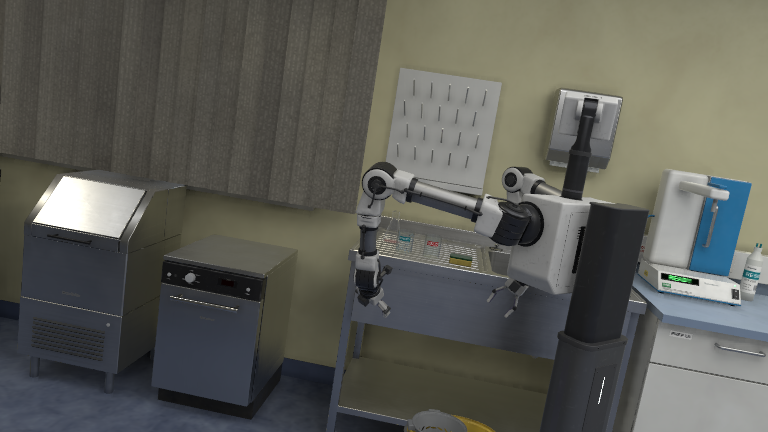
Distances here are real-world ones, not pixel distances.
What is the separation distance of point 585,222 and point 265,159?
66.90 inches

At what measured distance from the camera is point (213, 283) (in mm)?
2612

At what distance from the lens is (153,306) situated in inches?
118.07

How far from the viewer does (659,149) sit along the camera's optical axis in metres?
2.87

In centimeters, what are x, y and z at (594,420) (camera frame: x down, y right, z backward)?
(59.0, 60.7, -174.4)

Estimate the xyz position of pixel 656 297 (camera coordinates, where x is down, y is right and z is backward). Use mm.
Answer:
(336, 1122, -2489)

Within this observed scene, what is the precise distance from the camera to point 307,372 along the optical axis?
3.26m

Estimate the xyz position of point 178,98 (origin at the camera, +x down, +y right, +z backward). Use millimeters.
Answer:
(-572, -1001, -2945)

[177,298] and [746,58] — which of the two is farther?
[746,58]

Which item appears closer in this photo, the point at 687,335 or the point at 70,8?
the point at 687,335

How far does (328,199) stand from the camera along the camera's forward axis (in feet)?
9.63

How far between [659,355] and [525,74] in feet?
4.60

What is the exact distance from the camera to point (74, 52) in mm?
2991

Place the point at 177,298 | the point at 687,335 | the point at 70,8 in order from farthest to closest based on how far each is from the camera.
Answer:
the point at 70,8
the point at 177,298
the point at 687,335

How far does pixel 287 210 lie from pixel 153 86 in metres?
0.89

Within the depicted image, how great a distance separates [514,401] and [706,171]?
1.43 metres

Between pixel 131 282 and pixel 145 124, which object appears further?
pixel 145 124

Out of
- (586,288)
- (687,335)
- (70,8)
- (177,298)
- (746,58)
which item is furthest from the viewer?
(70,8)

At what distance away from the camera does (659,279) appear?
2581mm

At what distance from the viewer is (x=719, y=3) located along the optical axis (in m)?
2.75

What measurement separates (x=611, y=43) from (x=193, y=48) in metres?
1.98

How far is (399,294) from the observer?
2.50 meters

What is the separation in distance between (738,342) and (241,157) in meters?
2.27
